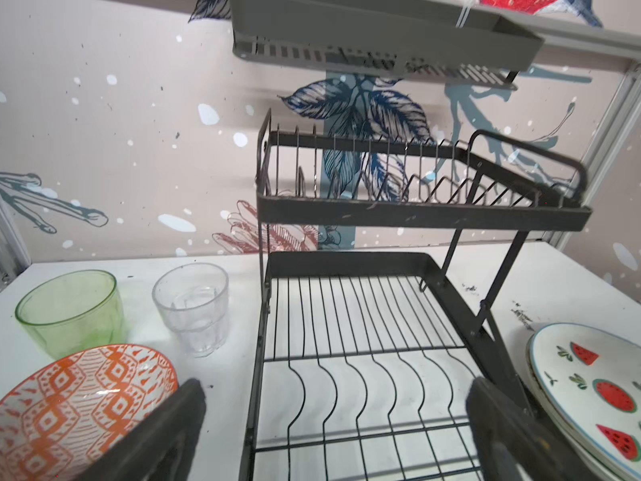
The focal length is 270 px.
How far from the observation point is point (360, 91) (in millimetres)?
489

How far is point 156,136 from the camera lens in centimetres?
46.6

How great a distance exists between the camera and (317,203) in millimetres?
177

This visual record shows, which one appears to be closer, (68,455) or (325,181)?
(68,455)

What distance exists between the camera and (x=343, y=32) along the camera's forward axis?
0.295 meters

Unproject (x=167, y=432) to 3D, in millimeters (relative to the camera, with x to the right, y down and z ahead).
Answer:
(-43, 51, 80)

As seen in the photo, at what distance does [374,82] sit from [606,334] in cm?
52.8

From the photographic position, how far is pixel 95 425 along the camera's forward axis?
10.02 inches

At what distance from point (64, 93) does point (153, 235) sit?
239 millimetres

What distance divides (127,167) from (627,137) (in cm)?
101.6

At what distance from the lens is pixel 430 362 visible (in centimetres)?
36.2

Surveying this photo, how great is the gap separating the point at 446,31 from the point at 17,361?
626 millimetres

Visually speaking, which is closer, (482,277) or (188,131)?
(188,131)

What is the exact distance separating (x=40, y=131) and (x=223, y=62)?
296 mm

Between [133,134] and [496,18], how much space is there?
0.612 metres

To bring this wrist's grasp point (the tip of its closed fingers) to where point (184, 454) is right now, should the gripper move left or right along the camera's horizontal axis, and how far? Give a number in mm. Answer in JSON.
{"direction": "left", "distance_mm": 46}

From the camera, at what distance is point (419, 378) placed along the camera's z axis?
0.340 metres

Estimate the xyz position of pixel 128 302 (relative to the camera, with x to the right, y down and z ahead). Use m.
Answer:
(-0.292, 0.088, 0.430)

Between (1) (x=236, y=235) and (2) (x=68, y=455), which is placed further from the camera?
(1) (x=236, y=235)

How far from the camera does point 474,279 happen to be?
1.763 feet

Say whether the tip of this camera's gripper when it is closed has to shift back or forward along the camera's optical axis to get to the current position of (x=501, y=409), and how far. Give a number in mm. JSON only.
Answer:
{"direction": "back", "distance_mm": 23}

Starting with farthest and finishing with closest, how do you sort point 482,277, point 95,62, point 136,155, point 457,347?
point 482,277
point 136,155
point 95,62
point 457,347

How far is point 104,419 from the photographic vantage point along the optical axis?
259 mm

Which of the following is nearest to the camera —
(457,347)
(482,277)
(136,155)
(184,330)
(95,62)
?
(184,330)

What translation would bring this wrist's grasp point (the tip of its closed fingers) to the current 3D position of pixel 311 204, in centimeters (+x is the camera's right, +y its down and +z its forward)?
(-0.9, -7.1, 8.2)

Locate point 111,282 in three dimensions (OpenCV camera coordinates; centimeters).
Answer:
(-25.0, 4.7, 33.9)

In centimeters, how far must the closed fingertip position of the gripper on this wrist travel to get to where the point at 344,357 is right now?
27.7
